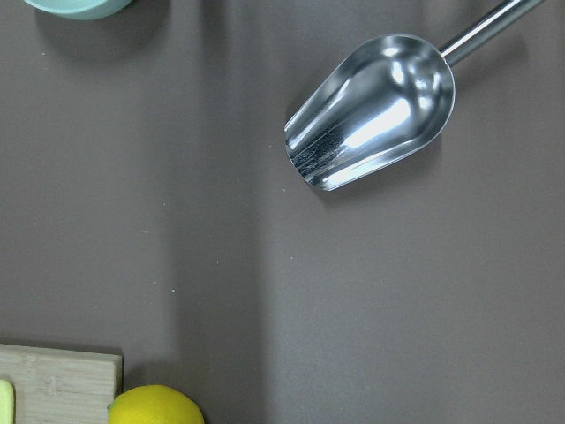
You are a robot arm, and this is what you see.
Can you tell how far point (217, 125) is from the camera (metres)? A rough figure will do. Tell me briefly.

Point (217, 125) sits 0.38 metres from the camera.

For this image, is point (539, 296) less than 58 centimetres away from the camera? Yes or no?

Yes

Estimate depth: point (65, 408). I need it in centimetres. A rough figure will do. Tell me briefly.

In this image, the depth of point (65, 408) is roughly 39 centimetres.

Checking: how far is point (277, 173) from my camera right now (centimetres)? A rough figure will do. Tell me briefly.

Measured from the camera, point (277, 173) is 38 centimetres away.

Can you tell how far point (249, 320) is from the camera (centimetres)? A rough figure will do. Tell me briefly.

The distance between the lens and point (249, 320) is 39 centimetres.

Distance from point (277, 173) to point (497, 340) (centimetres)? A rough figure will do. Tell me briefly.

Going straight from point (497, 340) to point (277, 173) covers 25 centimetres.

